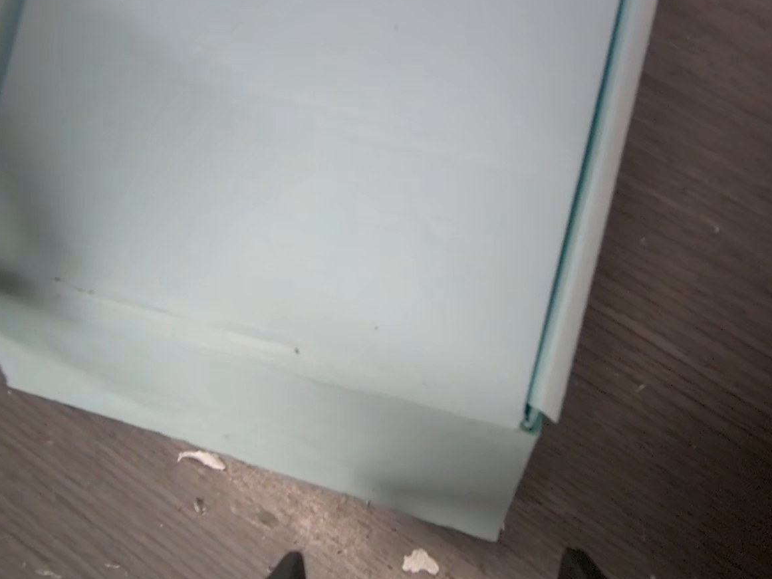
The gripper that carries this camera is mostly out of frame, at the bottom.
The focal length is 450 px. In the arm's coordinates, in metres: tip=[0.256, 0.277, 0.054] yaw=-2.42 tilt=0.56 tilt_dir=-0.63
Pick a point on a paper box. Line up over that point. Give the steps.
Paper box: pixel (289, 138)
Going straight down, the gripper lands at: (446, 518)
Offset right in the image ≈ -0.032 m
Offset up in the image ≈ 0.089 m
Image right, in the arm's axes = (cos(yaw), sin(yaw)) = (cos(-2.42), sin(-2.42)) = (-0.751, -0.661)
Image up, in the arm's axes = (-sin(yaw), cos(yaw)) = (0.661, -0.751)
Move = offset right × image right + offset up × image up = -0.032 × (-0.751, -0.661) + 0.089 × (0.661, -0.751) = (0.083, -0.046) m
Goal = tip + move = (0.256, 0.277) + (0.083, -0.046) = (0.339, 0.231) m
Distance to move = √(0.083² + (-0.046)²) = 0.095 m
Lined up before moving (within 0.02 m)? 0.095 ≥ 0.02, so no
